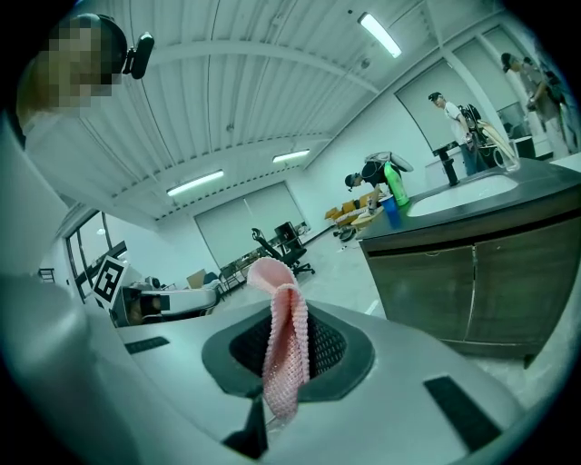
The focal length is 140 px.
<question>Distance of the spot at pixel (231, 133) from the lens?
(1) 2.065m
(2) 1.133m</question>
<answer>1</answer>
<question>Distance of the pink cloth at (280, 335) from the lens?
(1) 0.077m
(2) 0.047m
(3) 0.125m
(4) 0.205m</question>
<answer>1</answer>
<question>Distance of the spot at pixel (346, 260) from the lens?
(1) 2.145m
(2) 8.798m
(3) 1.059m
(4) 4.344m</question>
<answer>1</answer>
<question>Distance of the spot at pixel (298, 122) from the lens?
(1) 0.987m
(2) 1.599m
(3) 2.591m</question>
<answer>3</answer>
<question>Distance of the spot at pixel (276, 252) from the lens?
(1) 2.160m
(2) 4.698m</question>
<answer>1</answer>
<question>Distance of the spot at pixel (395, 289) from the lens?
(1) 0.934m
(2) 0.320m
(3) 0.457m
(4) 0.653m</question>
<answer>3</answer>
